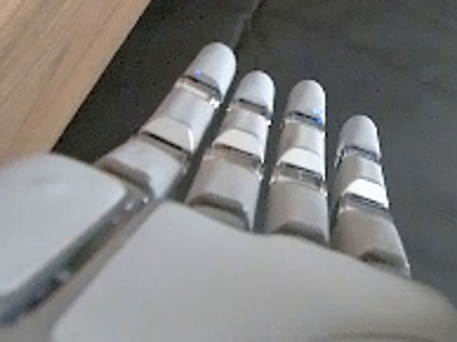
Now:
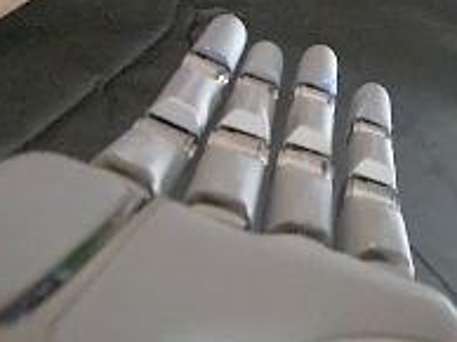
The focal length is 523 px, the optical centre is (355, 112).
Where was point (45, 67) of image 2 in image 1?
[203, 22]
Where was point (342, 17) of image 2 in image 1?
out of view
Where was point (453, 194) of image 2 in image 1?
out of view
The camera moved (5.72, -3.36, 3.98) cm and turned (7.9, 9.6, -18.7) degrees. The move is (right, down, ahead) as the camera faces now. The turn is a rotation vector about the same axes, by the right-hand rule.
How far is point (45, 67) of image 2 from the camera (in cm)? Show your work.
Match in image 1: (203, 22)
Lens distortion: small, but non-square pixels can throw off triangulation
Depth ~ 44.2 cm
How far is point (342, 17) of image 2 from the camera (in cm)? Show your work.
Match in image 1: out of view, so can't triangulate
Depth ~ 61.2 cm
